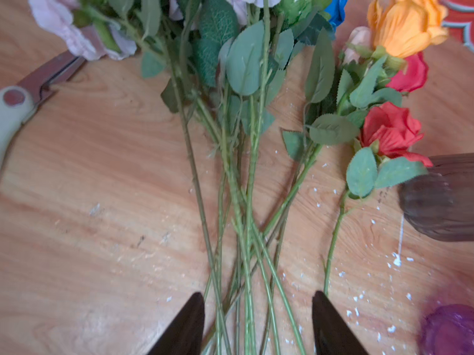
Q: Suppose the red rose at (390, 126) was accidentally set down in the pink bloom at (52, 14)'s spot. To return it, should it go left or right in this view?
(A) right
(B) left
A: (A)
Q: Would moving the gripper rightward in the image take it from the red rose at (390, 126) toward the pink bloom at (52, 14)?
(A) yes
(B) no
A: (B)
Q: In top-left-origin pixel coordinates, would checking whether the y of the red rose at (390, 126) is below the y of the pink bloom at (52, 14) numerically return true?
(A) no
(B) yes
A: (A)
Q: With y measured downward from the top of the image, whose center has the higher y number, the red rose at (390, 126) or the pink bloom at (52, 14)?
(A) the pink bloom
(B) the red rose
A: (B)
